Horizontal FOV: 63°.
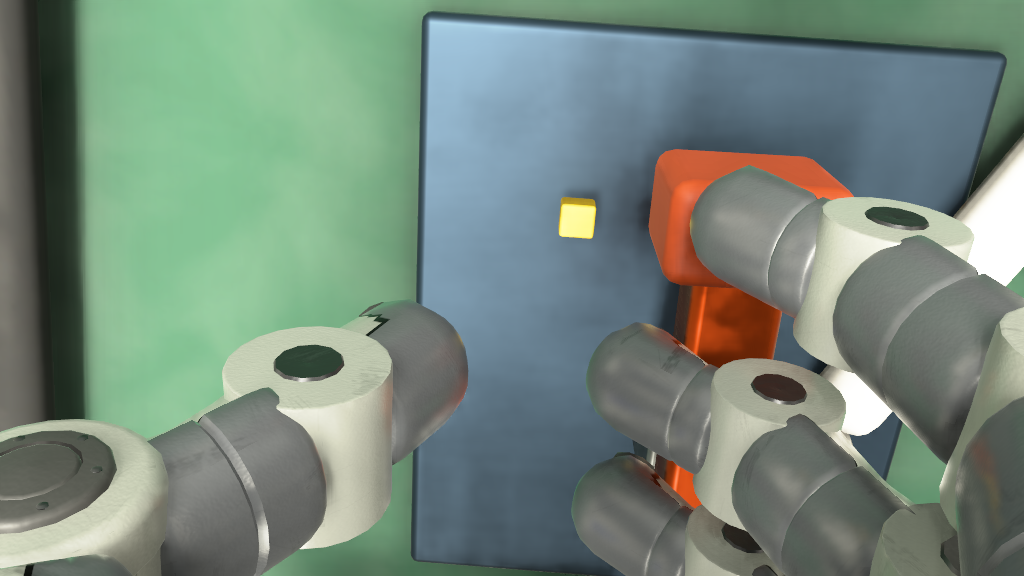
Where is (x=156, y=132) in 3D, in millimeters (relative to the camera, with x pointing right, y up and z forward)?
(-107, 47, 250)

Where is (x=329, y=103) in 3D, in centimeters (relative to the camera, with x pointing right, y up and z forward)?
(-5.4, 5.4, 24.5)

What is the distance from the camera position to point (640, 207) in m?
0.245

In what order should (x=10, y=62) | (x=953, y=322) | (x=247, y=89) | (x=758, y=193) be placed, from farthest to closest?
(x=247, y=89), (x=10, y=62), (x=758, y=193), (x=953, y=322)

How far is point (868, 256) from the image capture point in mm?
117

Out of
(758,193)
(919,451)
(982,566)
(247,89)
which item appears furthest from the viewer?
(919,451)

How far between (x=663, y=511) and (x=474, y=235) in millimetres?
118

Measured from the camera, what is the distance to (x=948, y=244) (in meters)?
0.115

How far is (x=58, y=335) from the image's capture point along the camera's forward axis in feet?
0.914

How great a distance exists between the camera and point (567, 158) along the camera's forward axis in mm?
240

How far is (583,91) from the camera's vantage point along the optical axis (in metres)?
0.232

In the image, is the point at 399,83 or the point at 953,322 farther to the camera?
the point at 399,83

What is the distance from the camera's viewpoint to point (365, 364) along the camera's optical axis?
13.0 centimetres

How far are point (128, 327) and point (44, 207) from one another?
0.051 meters

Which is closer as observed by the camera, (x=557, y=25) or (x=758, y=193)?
(x=758, y=193)

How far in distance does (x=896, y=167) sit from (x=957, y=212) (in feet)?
0.067

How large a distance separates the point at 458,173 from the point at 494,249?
26 mm

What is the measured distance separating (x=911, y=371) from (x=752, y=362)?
4.3cm

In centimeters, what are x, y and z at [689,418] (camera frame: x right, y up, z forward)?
(2.9, -2.2, 13.8)

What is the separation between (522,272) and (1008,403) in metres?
0.175

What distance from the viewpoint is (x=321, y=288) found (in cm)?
26.8

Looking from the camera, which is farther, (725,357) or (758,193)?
(725,357)

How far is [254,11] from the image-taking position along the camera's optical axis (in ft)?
0.772
